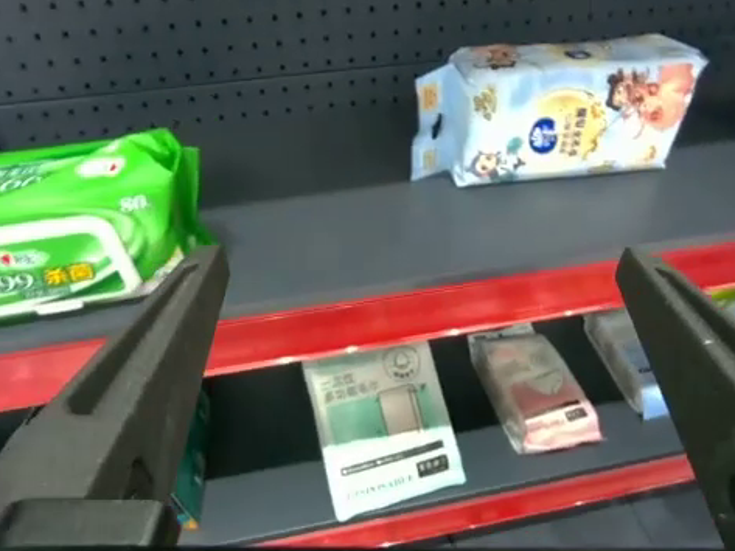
Query: Is the spot at column 111, row 180 less than 70 cm from the camera?
Result: yes
Query: what is distance of the spot at column 369, row 78 to the camera
Result: I'd estimate 56.6 cm.
Query: What's the length of the vector from the spot at column 665, row 135 to the spot at column 89, row 104?
Result: Roughly 54.8 cm.
Query: how about the spot at column 89, row 104, is it farther than 30 cm from the camera
Result: yes
Query: What depth would a depth sensor at the camera report for the spot at column 337, row 129?
Result: 55.0 cm or so.
Query: how far away is the spot at column 75, row 227 from the camera in this shot
Result: Its depth is about 29.8 cm.
Query: Estimate the distance that separates the spot at column 56, row 228 and the spot at column 369, row 78.
Result: 37.3 cm
Query: Does the spot at column 56, row 228 lie beyond 60 cm of the camera?
Result: no
